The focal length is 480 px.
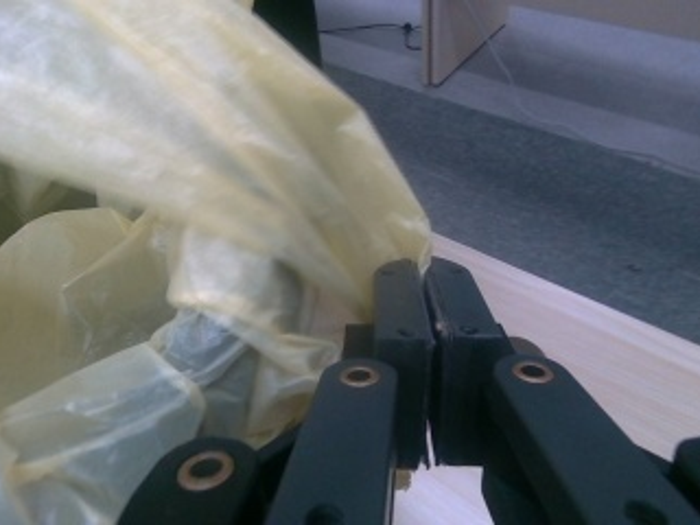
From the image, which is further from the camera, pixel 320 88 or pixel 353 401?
pixel 320 88

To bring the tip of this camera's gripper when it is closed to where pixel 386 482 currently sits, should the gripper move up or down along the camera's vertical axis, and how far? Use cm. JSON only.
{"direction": "down", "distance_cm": 1.7}

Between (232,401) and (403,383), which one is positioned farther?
(232,401)

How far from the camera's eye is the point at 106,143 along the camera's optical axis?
0.116 meters

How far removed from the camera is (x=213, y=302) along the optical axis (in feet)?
0.345

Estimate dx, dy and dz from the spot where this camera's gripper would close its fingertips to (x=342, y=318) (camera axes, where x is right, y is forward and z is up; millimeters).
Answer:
(-16, 11, -8)

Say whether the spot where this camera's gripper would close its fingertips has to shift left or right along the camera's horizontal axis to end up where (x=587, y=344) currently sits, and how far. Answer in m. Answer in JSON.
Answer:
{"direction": "right", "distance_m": 0.163}

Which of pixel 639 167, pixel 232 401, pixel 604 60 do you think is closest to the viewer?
pixel 232 401

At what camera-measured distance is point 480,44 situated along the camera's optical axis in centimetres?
183.1

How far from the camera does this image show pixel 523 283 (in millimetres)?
387

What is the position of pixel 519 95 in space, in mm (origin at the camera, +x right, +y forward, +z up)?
(591, 1625, 583)

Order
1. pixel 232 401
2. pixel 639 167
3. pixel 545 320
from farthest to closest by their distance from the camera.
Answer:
1. pixel 639 167
2. pixel 545 320
3. pixel 232 401

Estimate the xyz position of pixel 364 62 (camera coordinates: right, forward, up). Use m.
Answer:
(0.058, 1.866, 0.787)

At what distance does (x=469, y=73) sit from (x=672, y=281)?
41.13 inches

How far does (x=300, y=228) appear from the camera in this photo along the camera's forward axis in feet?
0.381

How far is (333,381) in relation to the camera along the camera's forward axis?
0.068 m

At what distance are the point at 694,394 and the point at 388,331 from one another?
0.337 m

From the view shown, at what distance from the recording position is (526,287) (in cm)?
38.5

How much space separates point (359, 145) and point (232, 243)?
4.4cm

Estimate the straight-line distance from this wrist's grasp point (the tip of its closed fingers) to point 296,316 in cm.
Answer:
2.9

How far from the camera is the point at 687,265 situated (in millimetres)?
1111

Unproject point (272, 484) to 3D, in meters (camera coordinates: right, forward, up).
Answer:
(-0.010, 0.062, -0.029)

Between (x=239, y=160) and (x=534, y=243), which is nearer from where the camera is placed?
(x=239, y=160)

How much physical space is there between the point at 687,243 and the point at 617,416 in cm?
108.5

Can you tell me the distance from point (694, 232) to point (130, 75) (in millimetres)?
1409

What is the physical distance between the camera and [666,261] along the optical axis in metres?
1.125

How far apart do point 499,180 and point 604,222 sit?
12.12 inches
